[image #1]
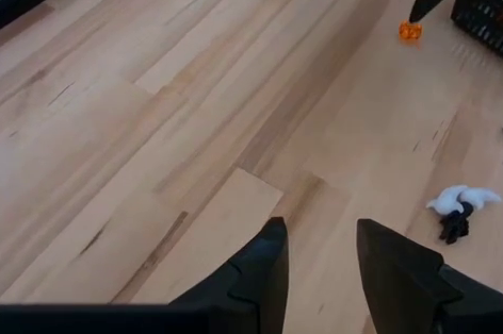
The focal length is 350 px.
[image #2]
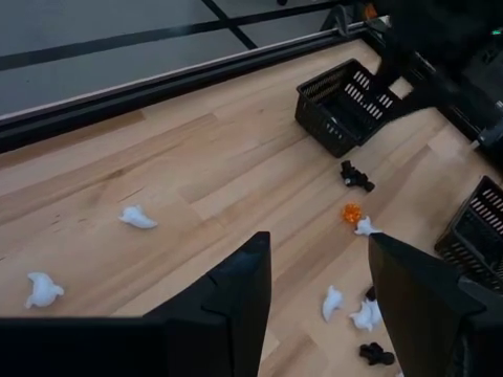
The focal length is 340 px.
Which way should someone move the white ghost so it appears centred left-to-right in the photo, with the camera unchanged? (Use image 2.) right
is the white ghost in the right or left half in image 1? right
